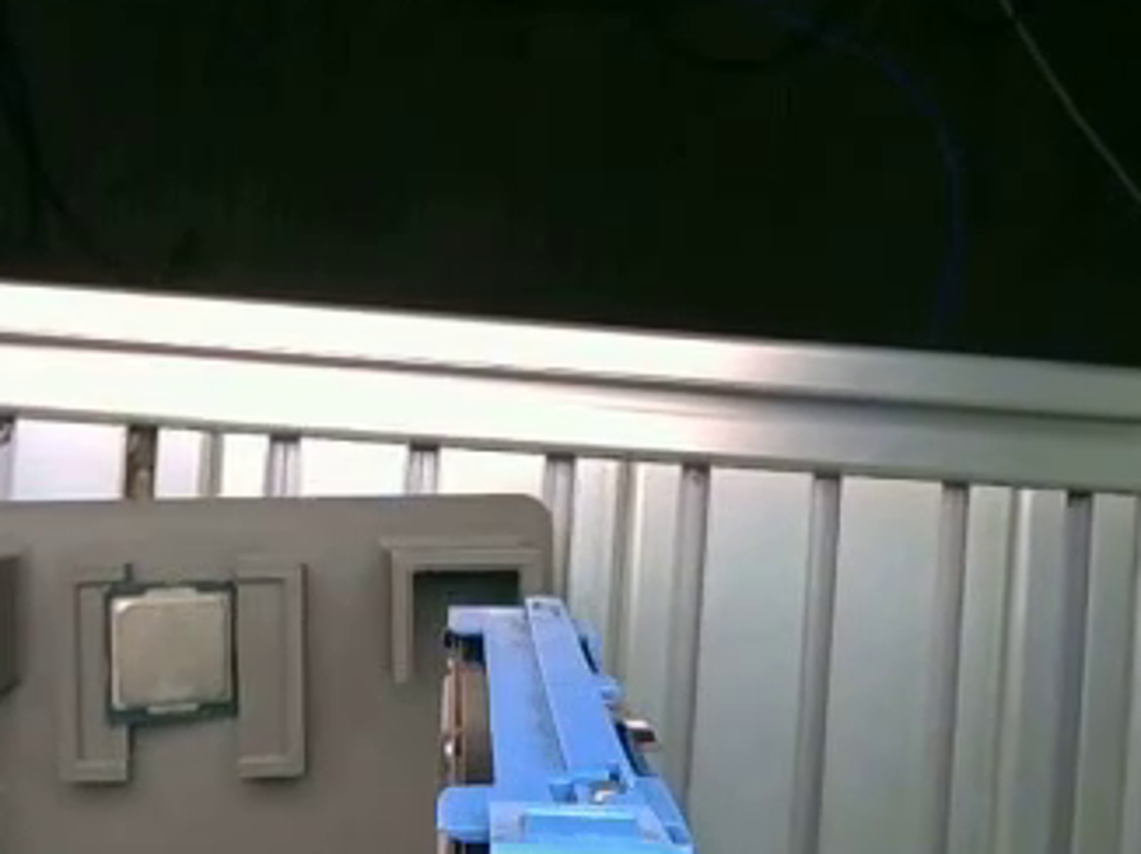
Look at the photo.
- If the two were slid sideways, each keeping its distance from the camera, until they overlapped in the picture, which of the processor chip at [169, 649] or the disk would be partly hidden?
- the processor chip
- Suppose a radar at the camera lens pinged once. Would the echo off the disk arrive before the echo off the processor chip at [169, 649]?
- yes
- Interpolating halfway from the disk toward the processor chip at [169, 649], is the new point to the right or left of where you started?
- left
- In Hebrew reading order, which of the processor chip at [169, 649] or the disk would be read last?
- the processor chip
